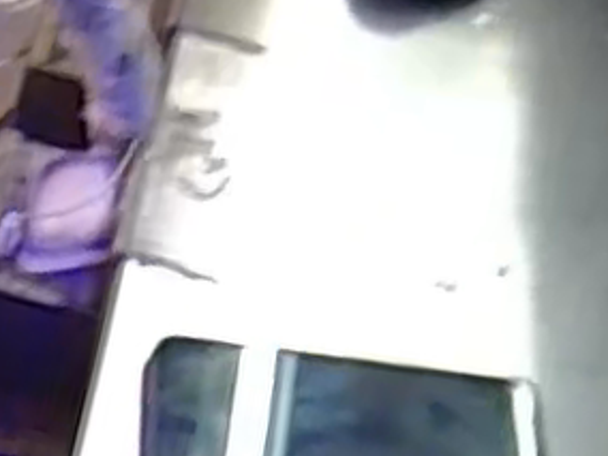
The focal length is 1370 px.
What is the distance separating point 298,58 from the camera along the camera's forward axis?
694 mm

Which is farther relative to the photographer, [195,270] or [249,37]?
[249,37]

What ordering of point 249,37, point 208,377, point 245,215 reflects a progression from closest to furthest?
1. point 208,377
2. point 245,215
3. point 249,37

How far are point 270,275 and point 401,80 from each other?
0.151 m

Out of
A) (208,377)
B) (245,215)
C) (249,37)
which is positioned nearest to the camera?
(208,377)

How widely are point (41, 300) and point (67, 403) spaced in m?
0.051

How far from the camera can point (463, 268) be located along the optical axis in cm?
64.1

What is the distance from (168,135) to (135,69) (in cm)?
4.8

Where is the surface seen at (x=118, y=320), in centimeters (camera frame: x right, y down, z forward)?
(-7.8, 3.9, 58.0)

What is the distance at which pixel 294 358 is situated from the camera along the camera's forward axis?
580 millimetres

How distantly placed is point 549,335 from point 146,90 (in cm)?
20.8

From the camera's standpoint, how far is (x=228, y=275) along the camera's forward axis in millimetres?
598

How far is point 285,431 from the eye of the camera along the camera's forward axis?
0.562 meters

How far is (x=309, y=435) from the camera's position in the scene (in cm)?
56.3

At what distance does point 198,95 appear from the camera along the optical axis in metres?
0.667

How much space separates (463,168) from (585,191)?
0.058 m

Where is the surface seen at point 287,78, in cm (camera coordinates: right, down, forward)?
(-0.8, -7.5, 68.5)

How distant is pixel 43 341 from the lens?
0.640m

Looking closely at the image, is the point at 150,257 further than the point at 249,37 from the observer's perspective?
No

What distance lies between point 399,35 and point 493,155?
3.56 inches

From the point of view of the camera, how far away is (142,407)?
55.9cm

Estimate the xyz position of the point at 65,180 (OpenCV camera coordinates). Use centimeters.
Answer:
(-11.4, -2.2, 65.1)

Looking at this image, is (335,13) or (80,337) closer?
(80,337)
